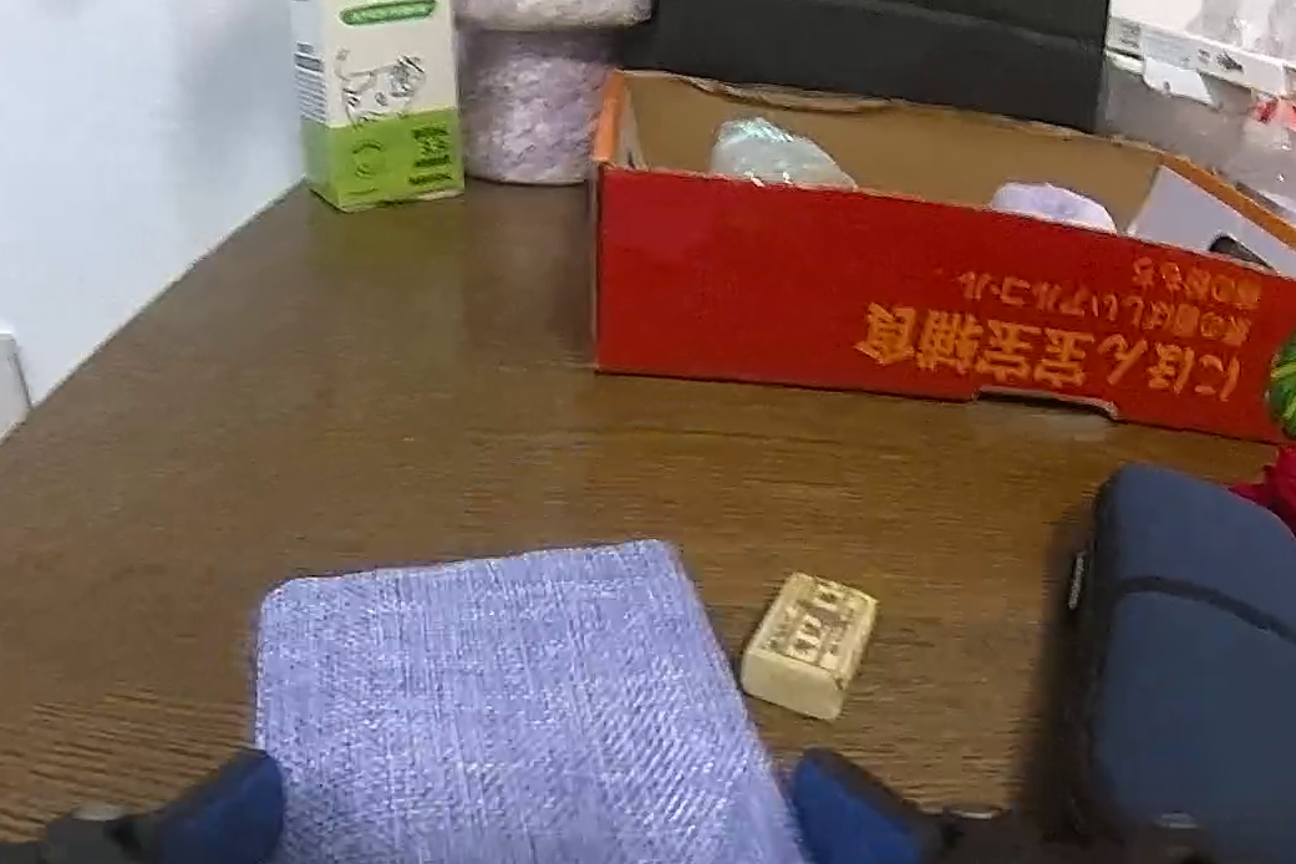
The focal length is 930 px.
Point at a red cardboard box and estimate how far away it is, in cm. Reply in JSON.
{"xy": [919, 303], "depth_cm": 27.4}
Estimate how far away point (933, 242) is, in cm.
26.0
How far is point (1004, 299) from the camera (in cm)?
26.8
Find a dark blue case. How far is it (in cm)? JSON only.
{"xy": [1205, 676], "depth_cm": 14.7}
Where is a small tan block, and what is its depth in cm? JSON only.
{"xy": [809, 645], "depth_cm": 18.5}
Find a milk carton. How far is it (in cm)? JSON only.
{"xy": [377, 16], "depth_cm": 41.4}
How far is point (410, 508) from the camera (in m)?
0.246
